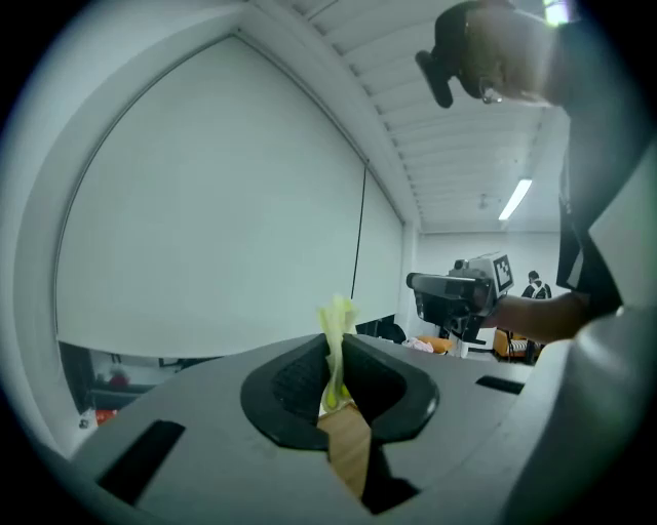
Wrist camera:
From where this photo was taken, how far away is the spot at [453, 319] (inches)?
8.5 in
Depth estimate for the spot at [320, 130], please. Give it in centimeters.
101.0 cm
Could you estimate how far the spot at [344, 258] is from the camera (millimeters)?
1271 mm
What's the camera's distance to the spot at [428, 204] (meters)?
2.684 m
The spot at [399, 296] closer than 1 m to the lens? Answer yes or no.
no
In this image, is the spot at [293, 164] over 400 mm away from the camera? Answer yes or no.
yes
